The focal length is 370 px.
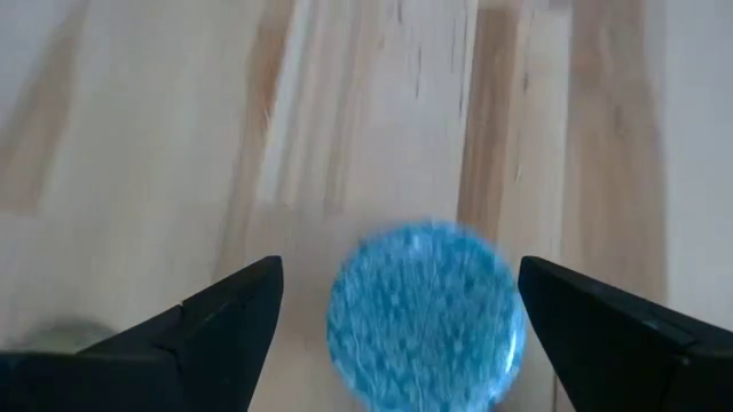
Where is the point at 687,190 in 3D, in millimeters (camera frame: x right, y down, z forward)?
(137, -7, 159)

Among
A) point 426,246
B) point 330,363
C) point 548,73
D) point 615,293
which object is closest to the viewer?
point 615,293

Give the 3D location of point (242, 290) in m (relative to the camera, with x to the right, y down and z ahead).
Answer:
(-0.028, 0.018, 0.081)

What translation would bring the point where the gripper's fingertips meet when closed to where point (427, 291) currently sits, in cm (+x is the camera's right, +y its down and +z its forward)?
(0.6, 0.6, 0.2)

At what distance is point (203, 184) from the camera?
164 millimetres

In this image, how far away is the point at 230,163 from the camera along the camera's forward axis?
16.6 cm

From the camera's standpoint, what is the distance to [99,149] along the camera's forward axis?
16.9cm

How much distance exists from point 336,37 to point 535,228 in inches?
4.98

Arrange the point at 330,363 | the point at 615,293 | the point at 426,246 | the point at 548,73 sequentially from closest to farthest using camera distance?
1. the point at 615,293
2. the point at 426,246
3. the point at 330,363
4. the point at 548,73

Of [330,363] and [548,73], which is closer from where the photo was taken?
[330,363]

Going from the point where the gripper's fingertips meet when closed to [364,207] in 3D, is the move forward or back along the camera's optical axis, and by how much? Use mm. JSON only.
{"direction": "forward", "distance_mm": 52}

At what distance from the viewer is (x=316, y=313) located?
0.500 feet

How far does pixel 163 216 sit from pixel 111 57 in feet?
0.28

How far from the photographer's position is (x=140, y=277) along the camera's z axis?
157 millimetres

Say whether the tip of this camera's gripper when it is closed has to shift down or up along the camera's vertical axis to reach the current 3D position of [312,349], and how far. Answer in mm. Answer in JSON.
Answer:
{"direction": "down", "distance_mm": 39}

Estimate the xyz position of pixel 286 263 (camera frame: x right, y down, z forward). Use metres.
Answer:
(-0.036, 0.024, 0.157)

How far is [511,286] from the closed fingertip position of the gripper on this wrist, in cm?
3.1

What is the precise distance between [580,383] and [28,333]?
0.20m

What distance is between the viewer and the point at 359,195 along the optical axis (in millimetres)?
162

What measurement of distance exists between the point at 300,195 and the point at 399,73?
0.238 ft

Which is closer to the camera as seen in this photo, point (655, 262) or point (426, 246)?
point (426, 246)

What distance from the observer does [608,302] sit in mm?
74

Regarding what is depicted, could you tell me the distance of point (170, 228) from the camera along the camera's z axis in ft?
0.53

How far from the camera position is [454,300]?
110 mm

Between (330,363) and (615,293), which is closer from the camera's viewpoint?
(615,293)

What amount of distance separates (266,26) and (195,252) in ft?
0.37
